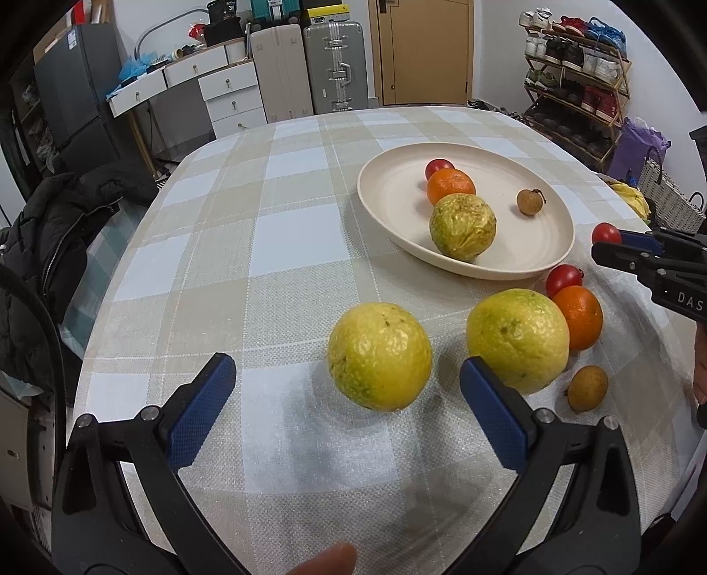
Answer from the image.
Along the viewing direction, how far away is the spot at column 301, row 488? Use mm. Leave out the unit.
105
please estimate depth for the wrinkled yellow fruit at column 378, row 356
Use mm. Leave out the unit.
105
What distance is the spot at column 455, row 255 from the camera at? Use mm. Leave out the unit.
162
The spot at column 461, row 497 and the spot at column 526, row 204: which one is nearer to the camera?
spot at column 461, row 497
Of the spot at column 318, row 370 and the spot at column 558, row 243, which is a longer way from the camera?
spot at column 558, row 243
What's the distance to the spot at column 487, row 170 from the camera position? Use mm. Leave out the unit.
261
Judging from the image, how far is the spot at column 318, row 370 from the wrinkled yellow fruit at column 378, row 356? Use mm. Leave out the unit.
58
